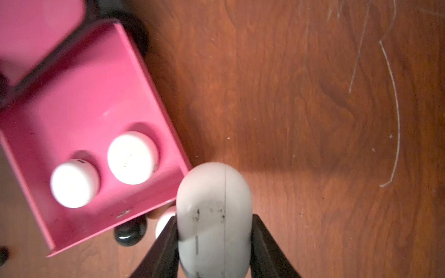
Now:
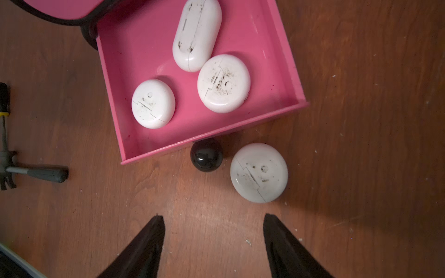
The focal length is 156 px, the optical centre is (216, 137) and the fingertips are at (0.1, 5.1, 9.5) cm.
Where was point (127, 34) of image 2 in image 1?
[37, 112]
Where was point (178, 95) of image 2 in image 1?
[100, 167]
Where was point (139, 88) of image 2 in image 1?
[57, 172]
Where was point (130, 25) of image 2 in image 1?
[39, 103]
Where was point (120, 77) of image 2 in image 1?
[36, 159]
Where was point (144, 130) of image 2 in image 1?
[72, 209]
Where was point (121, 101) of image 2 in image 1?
[41, 185]
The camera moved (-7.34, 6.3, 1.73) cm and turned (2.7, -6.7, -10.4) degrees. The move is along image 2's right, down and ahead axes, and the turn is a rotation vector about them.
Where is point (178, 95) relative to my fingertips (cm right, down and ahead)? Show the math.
In image 1: (100, 167)
Lens distortion: small, but non-square pixels can throw off triangulation
Depth by eye ~ 17.7 cm
Right of the camera ~ -4.3 cm
Down from the camera ~ -4.4 cm
Offset = (right, down, depth) - fingertips = (-4.3, -4.4, 17.7) - (0.1, 5.1, 9.5) = (-4.4, -9.5, 8.2) cm
Is that point where the fingertips would close? no
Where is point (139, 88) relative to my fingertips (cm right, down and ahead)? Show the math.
In image 1: (57, 172)
Lens distortion: small, but non-square pixels can throw off triangulation
Depth by eye ~ 16.7 cm
Right of the camera ~ -8.2 cm
Down from the camera ~ -4.8 cm
Offset = (right, down, depth) - fingertips = (-8.2, -4.8, 16.7) - (0.1, 5.1, 9.5) = (-8.3, -9.9, 7.2) cm
Is that point where the fingertips would close? no
